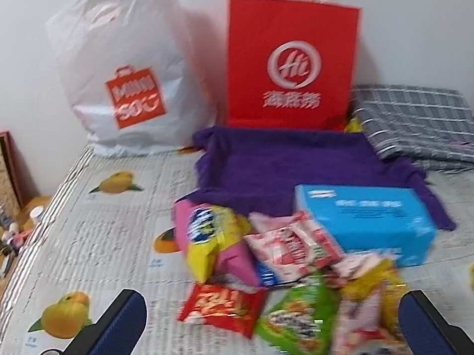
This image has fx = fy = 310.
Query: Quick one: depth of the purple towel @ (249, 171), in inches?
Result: 19.0in
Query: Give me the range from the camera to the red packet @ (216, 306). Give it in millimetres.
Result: 262mm
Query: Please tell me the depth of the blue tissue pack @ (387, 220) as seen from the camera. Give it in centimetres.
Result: 31.9cm
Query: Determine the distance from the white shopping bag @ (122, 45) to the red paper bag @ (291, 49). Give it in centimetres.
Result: 27.2cm
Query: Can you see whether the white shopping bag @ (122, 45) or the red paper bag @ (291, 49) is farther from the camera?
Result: the red paper bag
